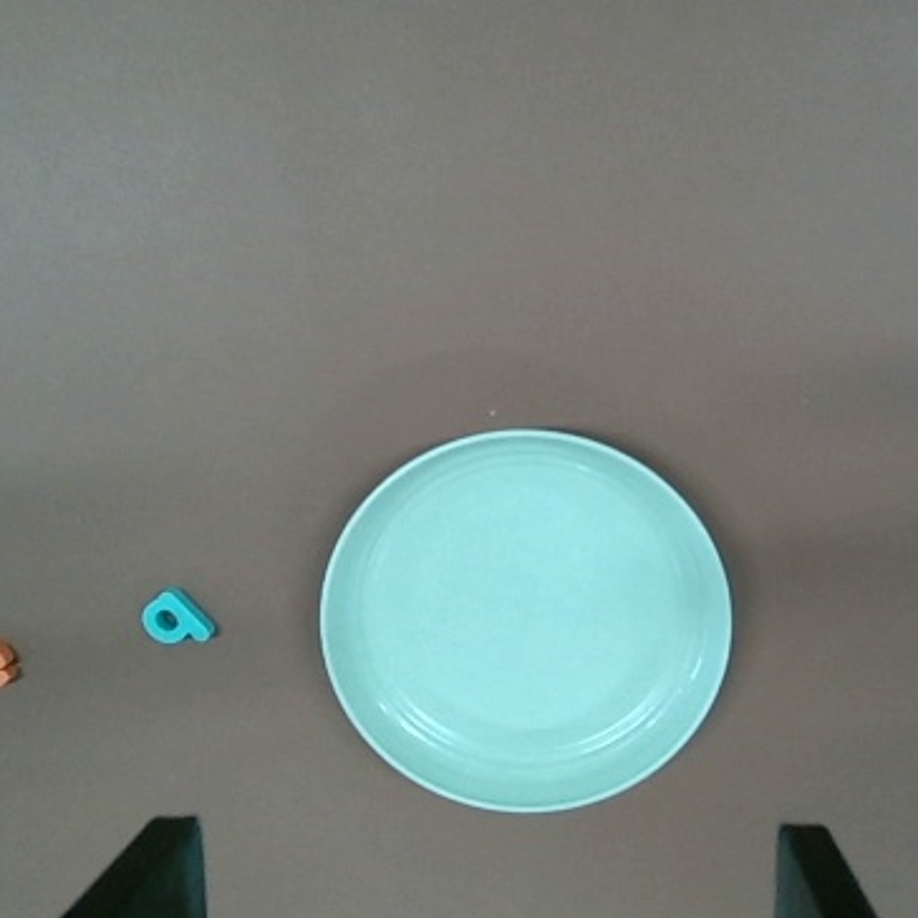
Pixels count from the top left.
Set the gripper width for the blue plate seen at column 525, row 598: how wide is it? 19.7 centimeters
